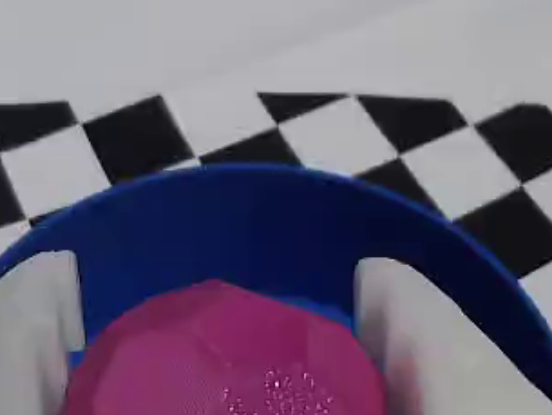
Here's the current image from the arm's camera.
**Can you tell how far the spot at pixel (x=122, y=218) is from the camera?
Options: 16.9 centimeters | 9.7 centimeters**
16.9 centimeters

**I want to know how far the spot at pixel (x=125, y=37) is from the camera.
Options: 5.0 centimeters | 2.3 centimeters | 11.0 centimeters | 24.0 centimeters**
24.0 centimeters

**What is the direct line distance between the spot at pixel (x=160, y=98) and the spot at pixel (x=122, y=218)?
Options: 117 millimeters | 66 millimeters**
66 millimeters

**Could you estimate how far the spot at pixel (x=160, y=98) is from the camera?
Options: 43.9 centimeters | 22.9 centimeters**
22.9 centimeters

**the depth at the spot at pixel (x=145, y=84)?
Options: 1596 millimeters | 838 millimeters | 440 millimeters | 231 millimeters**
231 millimeters

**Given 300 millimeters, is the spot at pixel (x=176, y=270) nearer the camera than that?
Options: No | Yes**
Yes

